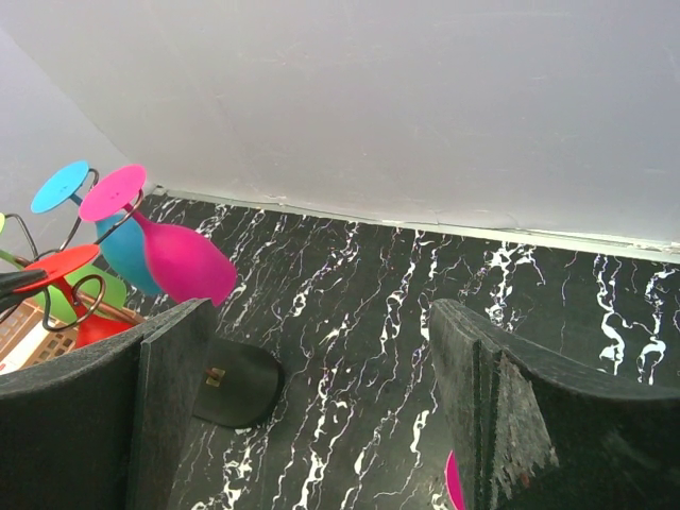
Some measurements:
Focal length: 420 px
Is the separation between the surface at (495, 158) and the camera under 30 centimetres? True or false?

False.

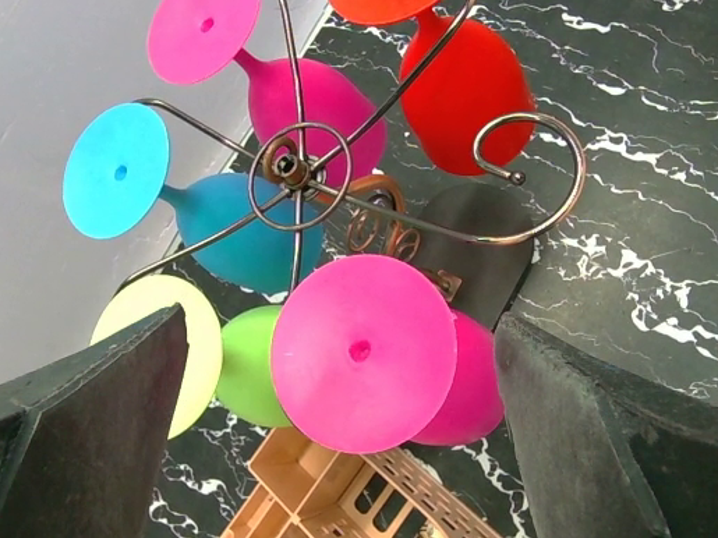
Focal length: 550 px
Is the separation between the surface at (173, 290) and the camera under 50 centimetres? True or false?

True.

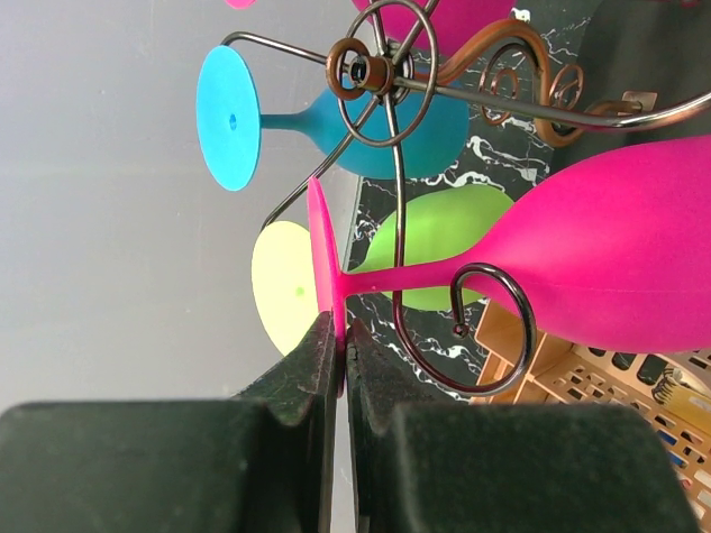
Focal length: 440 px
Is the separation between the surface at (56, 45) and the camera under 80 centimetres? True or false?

True.

